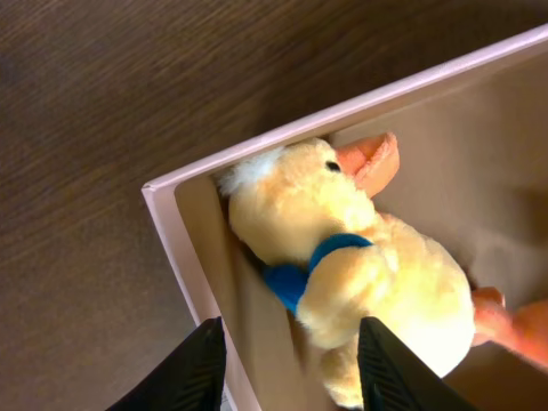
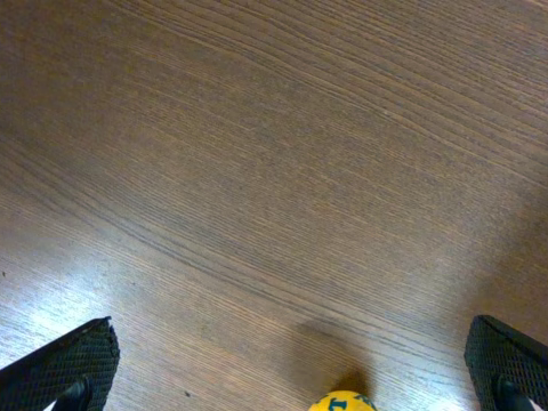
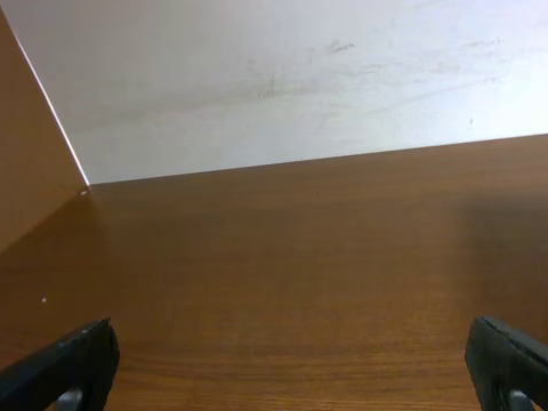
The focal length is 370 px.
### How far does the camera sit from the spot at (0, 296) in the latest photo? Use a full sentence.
The spot at (0, 296) in the latest photo is at a depth of 468 mm.

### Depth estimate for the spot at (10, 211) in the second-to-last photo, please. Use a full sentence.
The depth of the spot at (10, 211) in the second-to-last photo is 327 mm.

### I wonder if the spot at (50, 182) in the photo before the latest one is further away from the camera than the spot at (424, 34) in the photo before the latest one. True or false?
True

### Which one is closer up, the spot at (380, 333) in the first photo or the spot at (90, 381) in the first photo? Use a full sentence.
In the depth comparison of the spot at (380, 333) in the first photo and the spot at (90, 381) in the first photo, the closer one is the spot at (380, 333) in the first photo.

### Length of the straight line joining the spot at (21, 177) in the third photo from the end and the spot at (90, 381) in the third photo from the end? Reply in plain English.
Straight-line distance, the spot at (21, 177) in the third photo from the end to the spot at (90, 381) in the third photo from the end: 135 mm.

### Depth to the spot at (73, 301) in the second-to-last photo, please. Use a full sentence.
The distance between the lens and the spot at (73, 301) in the second-to-last photo is 329 mm.

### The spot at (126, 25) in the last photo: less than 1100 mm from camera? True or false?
True

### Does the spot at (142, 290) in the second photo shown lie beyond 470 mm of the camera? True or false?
False

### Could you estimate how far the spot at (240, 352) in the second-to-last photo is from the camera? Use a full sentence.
The image puts the spot at (240, 352) in the second-to-last photo at a depth of 307 mm.

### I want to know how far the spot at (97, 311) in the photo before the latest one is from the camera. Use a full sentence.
The z-distance from the camera to the spot at (97, 311) in the photo before the latest one is 326 mm.

